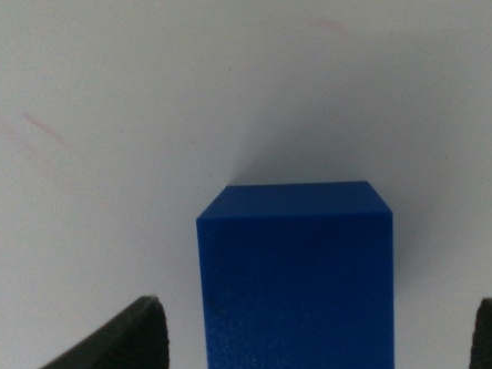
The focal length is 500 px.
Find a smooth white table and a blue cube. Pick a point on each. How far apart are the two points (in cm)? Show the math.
Smooth white table: pixel (74, 133), depth ≈ 17.5 cm
Blue cube: pixel (295, 289), depth ≈ 13.5 cm
Offset across the image ≈ 9.0 cm
Depth offset = 17.5 - 13.5 = 4.0 cm
Total distance = sqrt(offset across the image^2 + depth offset^2) = sqrt(9.0^2 + 4.0^2) = 9.8 cm
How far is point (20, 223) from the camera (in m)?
0.181
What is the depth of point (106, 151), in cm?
17.6
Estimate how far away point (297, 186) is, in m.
0.164
